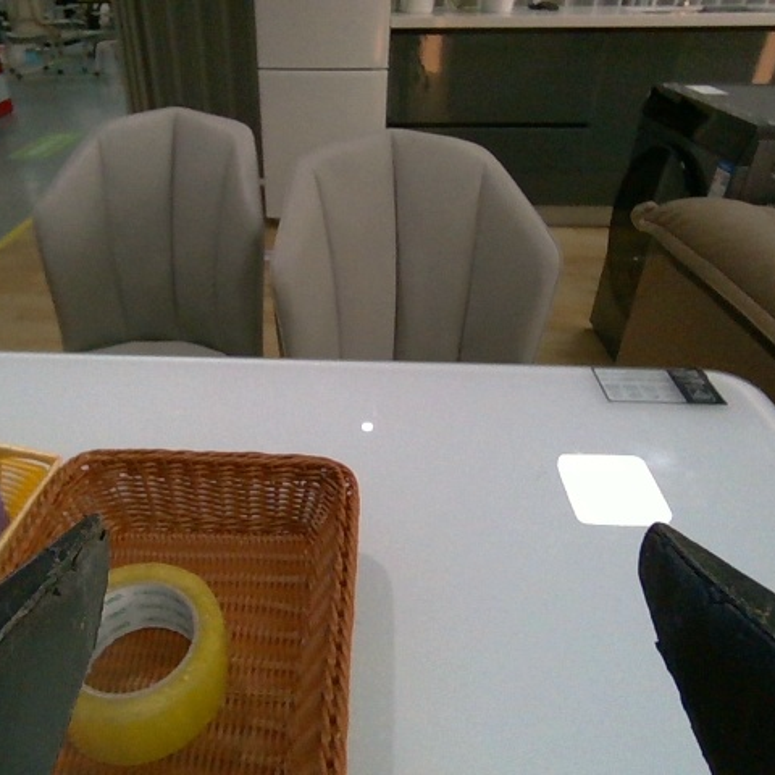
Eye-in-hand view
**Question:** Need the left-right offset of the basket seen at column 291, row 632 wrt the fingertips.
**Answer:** 31 mm left, roughly.

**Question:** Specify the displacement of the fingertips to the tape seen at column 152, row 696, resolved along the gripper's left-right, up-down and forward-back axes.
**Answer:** It needs 105 mm left, 262 mm down and 154 mm forward.

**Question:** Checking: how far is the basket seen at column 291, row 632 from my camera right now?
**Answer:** Depth: 469 mm.

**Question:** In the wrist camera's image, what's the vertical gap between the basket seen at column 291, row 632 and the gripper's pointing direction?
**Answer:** Move 315 mm down.

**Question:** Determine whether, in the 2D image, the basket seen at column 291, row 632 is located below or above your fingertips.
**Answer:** In the 2D image, the basket seen at column 291, row 632 is below the fingertips.

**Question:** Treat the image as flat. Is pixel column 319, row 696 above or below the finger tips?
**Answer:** Pixel column 319, row 696 appears below the finger tips in the image.

